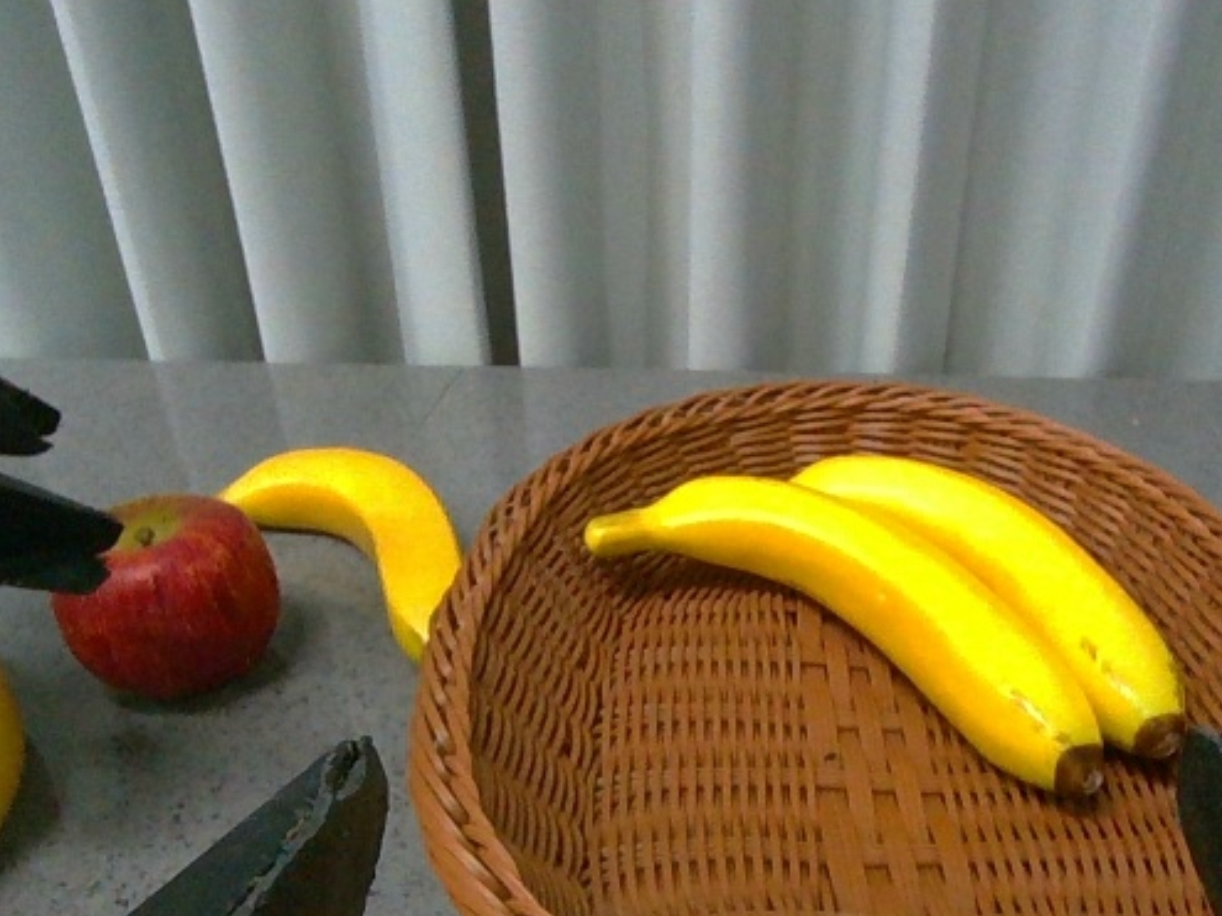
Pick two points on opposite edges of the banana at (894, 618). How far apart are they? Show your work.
Real size ≈ 16.9 cm
Endpoints: (663, 497), (1096, 724)
Size in pixels = √((1096 − 663)² + (724 − 497)²) = 489 px
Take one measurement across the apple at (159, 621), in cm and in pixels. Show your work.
Real size ≈ 7.4 cm
Endpoints: (114, 688), (237, 509)
Size in pixels = √((237 − 114)² + (688 − 509)²) = 217 px
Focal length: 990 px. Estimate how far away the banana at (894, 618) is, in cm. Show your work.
Depth = focal length × real size / size in pixels = 990 × 16.9 / 489 = 34.2 cm
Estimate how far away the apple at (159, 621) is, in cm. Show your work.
Depth = focal length × real size / size in pixels = 990 × 7.4 / 217 = 33.8 cm
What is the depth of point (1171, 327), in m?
0.646
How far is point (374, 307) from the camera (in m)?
0.683
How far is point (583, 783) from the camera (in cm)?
29.8
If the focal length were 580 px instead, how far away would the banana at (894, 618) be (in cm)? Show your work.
Depth = focal length × real size / size in pixels = 580 × 16.9 / 489 = 20.0 cm
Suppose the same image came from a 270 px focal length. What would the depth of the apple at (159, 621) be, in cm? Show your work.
Depth = focal length × real size / size in pixels = 270 × 7.4 / 217 = 9.2 cm
